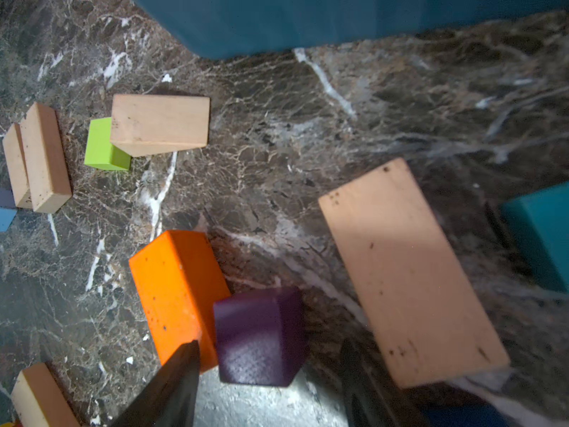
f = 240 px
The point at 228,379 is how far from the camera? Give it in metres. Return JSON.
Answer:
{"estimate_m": 0.086}
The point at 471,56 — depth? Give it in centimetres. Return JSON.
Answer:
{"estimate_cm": 10.2}
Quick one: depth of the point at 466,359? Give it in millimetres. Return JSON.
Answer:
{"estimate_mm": 67}
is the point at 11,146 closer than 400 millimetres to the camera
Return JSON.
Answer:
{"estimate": true}
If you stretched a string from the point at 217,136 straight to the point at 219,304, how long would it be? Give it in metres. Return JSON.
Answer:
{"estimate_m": 0.091}
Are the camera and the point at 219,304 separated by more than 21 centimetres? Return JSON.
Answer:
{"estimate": false}
